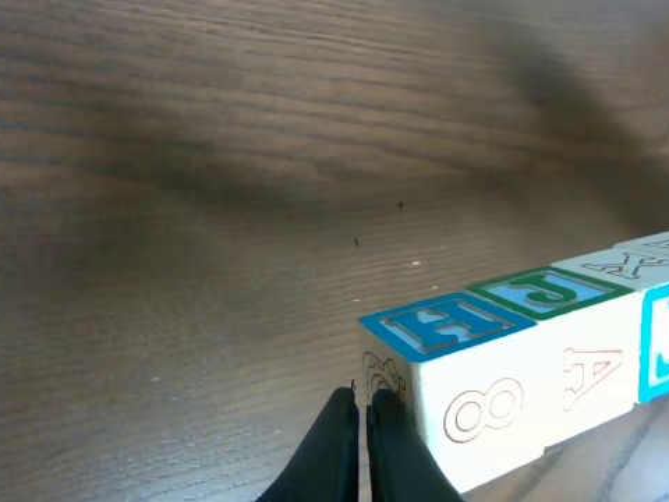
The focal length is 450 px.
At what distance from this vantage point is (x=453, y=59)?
1.033ft

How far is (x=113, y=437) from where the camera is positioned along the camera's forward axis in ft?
0.61

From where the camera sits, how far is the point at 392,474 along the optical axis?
60 mm

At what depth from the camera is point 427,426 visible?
82 millimetres

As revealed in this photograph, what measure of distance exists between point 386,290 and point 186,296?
0.341 ft

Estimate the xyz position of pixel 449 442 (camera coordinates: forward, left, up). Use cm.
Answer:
(8.4, -2.2, -3.6)

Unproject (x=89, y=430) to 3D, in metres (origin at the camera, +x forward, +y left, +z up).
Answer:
(0.184, 0.096, -0.070)

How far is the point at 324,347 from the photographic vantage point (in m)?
0.23

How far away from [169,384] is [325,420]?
142 mm

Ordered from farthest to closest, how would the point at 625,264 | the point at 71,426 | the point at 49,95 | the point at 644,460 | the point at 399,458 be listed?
the point at 644,460, the point at 49,95, the point at 71,426, the point at 625,264, the point at 399,458

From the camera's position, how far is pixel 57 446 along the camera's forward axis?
0.18 m

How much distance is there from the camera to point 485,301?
0.10 m

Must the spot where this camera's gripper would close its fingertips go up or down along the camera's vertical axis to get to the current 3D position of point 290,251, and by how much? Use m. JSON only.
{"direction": "up", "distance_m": 0.033}

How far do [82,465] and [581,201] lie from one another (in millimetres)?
345

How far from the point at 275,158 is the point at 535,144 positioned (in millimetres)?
202

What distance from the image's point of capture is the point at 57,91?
0.685 ft

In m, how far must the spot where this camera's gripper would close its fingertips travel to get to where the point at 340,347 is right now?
0.14

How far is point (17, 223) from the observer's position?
0.627 ft

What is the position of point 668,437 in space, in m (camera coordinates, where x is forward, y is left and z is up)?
(0.305, -0.240, -0.134)

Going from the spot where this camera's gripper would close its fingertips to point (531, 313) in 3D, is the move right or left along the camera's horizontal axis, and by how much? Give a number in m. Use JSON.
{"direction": "right", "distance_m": 0.036}

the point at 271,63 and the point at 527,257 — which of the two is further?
the point at 527,257

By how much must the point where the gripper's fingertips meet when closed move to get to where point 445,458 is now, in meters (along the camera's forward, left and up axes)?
(-0.011, -0.015, -0.005)

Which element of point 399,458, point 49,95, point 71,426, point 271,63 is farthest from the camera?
point 271,63

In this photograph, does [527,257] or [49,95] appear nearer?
[49,95]

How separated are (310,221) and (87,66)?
0.412 feet

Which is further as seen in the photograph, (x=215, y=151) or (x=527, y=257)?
(x=527, y=257)

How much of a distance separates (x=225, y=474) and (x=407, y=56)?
265 mm
